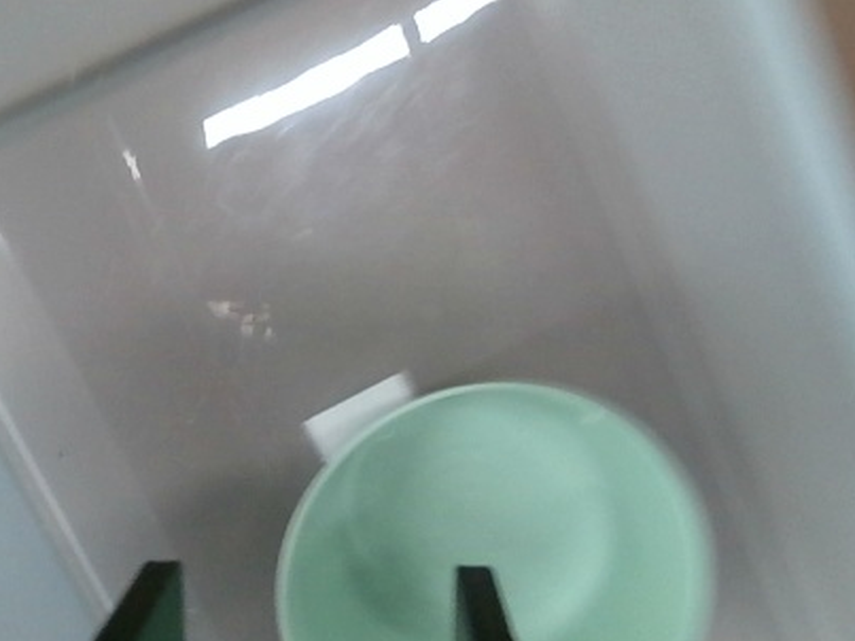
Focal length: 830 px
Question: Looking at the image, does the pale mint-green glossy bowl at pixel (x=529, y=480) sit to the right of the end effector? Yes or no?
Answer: Yes.

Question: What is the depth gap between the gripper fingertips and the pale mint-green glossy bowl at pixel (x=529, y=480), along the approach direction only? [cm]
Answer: About 11.4 cm.

